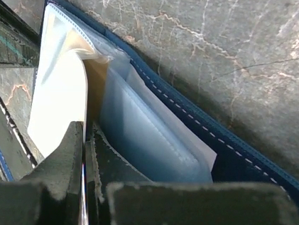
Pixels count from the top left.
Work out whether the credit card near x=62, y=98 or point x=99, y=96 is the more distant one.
credit card near x=62, y=98
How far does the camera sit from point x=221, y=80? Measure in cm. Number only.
10.4
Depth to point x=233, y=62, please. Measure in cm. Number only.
10.0
